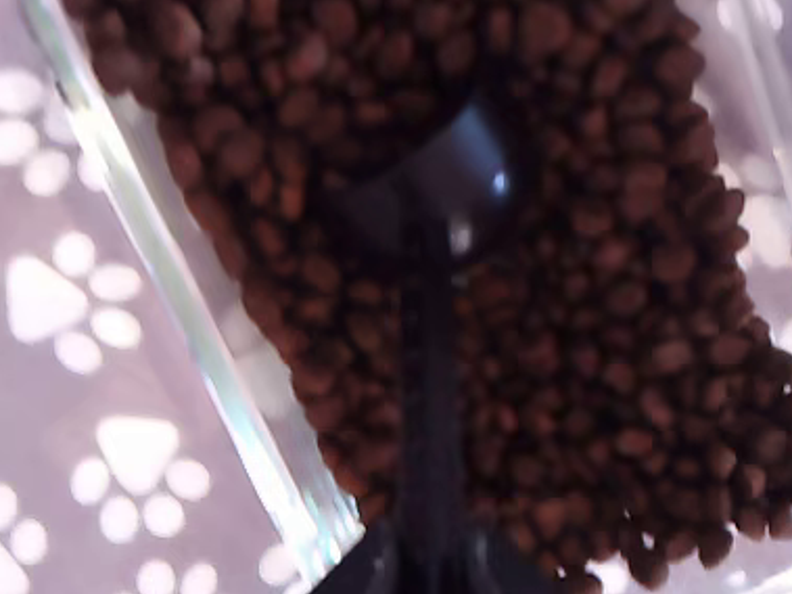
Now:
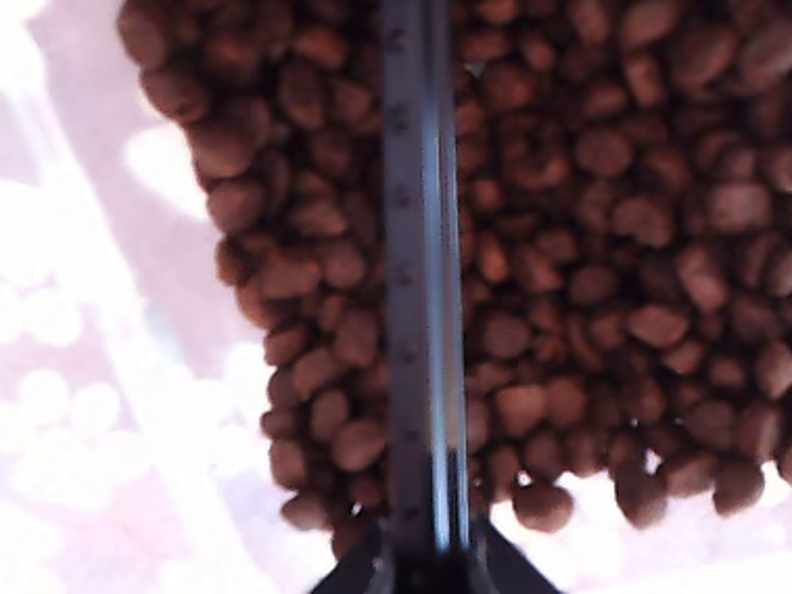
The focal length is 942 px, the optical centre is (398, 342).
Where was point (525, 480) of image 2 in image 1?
[562, 572]
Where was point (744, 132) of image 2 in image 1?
[667, 306]
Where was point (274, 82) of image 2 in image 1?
[344, 324]
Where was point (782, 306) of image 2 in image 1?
[714, 417]
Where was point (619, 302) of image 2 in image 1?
[601, 432]
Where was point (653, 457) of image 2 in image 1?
[647, 537]
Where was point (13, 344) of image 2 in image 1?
[130, 542]
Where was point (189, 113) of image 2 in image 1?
[295, 353]
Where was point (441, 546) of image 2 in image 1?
moved
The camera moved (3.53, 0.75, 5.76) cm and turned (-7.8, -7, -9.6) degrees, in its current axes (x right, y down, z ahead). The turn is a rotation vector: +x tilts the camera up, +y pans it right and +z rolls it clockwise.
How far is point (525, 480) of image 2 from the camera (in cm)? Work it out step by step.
Match in image 1: (562, 572)
Lens distortion: small
Without the rotation = (562, 572) rotated by (7.8, 7, 9.6) degrees = (647, 478)
Parallax in x = 647 − 525 = 122 px
Pixels from centre = 647 − 398 = 249 px
Depth = (focal length × move right − pixels from centre × move ahead) / parallax = (942 × 3.53 − 249 × 5.76) / 122 = (3325.26 − 1434.24) / 122 = 1891.02 / 122 = 15.5 cm
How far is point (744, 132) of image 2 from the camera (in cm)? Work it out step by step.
Match in image 1: (667, 306)
Lens distortion: small
Without the rotation = (667, 306) rotated by (7.8, 7, 9.6) degrees = (814, 230)
Parallax in y = 230 − 132 = 98 px
Pixels from centre = 230 − 342 = -112 px
Depth = (focal length × move down − pixels from centre × move ahead) / parallax = (942 × 0.75 − (-112) × 5.76) / 98 = (706.5 − (-645.12)) / 98 = 1351.62 / 98 = 13.8 cm
